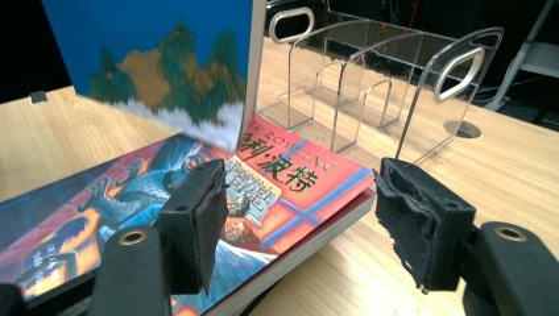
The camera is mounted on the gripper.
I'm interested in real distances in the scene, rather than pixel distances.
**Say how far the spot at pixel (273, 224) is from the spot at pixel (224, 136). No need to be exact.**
4 inches

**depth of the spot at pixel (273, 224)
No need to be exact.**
7 inches

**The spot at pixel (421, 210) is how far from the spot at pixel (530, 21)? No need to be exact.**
79 inches

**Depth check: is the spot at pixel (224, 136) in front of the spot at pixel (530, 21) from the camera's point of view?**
yes

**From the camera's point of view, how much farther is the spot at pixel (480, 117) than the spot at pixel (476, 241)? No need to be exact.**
14 inches

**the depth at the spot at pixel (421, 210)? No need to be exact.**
3 inches

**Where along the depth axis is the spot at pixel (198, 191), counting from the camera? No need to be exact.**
3 inches

